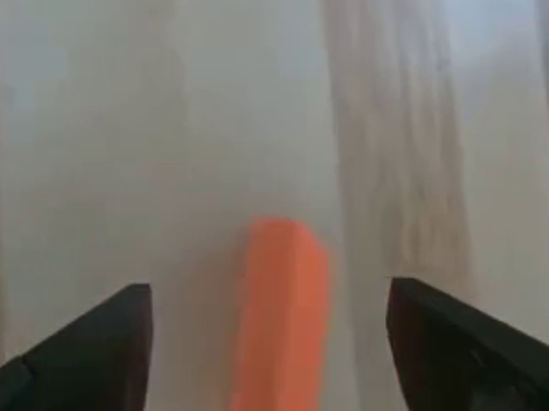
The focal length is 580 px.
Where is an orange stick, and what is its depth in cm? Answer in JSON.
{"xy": [286, 347], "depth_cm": 13.8}
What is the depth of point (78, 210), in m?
0.129
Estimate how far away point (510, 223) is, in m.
0.186
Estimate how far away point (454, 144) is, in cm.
17.9
